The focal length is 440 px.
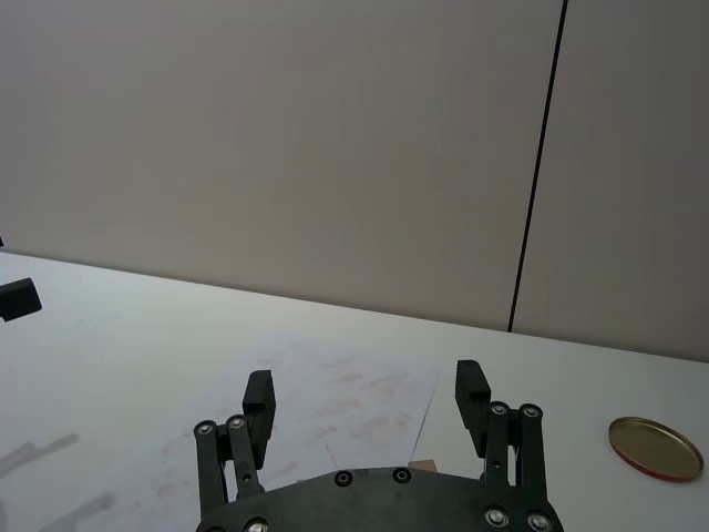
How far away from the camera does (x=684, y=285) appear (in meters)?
0.457

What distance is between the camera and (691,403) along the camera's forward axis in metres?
0.415

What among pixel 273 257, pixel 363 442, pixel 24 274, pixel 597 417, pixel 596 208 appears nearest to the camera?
pixel 363 442

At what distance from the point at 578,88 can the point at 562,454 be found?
0.337 m

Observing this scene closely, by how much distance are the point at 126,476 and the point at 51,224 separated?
508mm

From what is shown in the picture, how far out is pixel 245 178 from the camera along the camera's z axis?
554 mm

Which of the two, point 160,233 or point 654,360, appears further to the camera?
point 160,233

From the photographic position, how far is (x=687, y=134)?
40.8 cm

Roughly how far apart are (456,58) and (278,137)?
0.717ft

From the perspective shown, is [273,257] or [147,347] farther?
[273,257]

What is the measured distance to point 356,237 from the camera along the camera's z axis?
21.38 inches

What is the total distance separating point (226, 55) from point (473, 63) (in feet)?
0.912

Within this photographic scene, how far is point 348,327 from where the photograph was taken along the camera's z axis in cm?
53.0

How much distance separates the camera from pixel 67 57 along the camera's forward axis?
0.556 metres

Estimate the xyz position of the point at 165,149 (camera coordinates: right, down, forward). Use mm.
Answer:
(-245, -154, 569)

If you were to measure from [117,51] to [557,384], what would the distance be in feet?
2.089

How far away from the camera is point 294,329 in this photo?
1.713ft

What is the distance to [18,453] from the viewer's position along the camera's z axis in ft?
1.123

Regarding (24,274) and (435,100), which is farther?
(24,274)

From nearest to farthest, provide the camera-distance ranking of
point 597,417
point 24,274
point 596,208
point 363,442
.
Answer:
point 363,442 → point 597,417 → point 596,208 → point 24,274

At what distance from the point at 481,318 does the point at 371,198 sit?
7.85 inches

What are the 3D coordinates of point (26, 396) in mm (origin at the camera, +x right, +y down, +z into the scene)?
(-305, 121, 404)

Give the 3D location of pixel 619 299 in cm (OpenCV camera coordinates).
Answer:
(29.8, 3.7, 48.2)
